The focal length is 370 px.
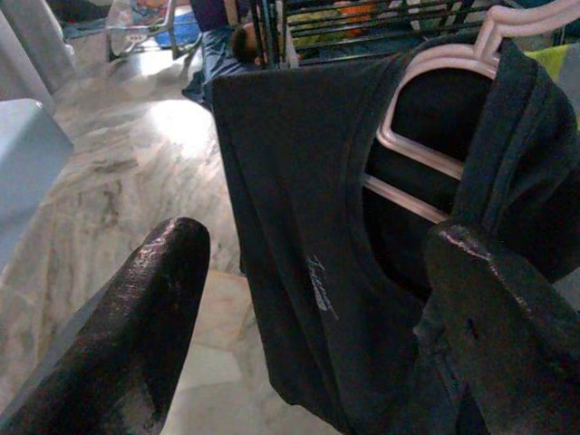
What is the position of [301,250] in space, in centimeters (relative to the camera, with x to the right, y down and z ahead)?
(0.7, 3.1, 35.2)

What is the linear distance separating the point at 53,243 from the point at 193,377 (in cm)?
69.7

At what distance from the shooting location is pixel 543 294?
6.6cm

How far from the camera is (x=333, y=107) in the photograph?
22.8cm

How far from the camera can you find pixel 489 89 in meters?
0.17

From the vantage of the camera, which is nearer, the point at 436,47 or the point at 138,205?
the point at 436,47

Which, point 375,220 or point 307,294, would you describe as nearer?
point 375,220

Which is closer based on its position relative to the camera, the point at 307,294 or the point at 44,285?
the point at 307,294

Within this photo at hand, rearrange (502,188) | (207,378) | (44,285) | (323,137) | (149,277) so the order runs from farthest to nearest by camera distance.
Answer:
(44,285), (207,378), (323,137), (502,188), (149,277)

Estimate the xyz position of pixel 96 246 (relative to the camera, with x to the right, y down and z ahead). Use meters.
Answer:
(-0.629, 0.093, 1.172)

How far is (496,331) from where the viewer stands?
0.07 meters

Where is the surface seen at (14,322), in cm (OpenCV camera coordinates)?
(-77.5, 29.0, 102.0)

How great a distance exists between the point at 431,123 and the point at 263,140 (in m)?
0.13

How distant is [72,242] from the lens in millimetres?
1194

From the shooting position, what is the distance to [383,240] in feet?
0.84

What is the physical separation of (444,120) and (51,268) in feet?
4.16

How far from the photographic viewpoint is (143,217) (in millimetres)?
1240

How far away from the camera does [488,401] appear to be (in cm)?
7.6

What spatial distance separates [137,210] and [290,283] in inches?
40.12

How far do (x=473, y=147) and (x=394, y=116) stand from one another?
57mm

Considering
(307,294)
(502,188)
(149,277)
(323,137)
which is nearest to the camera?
(149,277)

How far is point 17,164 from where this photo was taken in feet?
0.84

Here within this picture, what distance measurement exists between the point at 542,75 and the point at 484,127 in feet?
0.09
